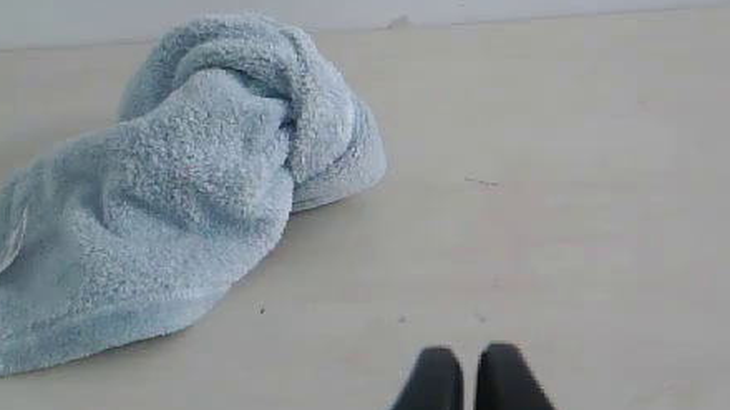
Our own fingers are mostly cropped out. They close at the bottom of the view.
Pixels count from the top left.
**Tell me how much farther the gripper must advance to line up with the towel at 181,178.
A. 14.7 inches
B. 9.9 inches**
B

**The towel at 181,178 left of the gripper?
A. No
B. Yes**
B

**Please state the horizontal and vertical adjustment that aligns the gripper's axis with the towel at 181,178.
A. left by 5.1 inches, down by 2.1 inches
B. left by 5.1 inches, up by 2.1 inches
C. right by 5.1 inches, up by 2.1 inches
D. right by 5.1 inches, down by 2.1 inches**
A

